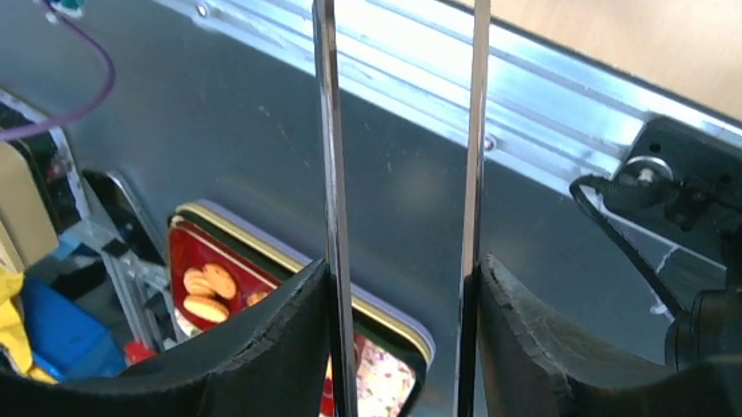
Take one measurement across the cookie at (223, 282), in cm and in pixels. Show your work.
Physical size ≈ 4.4 cm
Endpoints: (205, 265), (235, 294)
Size in pixels = √((235 − 205)² + (294 − 265)²) = 42 px
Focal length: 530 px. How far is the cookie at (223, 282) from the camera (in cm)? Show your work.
Distance from the camera = focal length × physical size ÷ size in pixels = 530 × 4.4 ÷ 42 = 55.5 cm
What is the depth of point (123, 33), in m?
0.463
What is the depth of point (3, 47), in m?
0.579
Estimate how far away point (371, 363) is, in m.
0.506
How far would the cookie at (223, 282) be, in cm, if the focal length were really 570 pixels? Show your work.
Distance from the camera = focal length × physical size ÷ size in pixels = 570 × 4.4 ÷ 42 = 59.7 cm
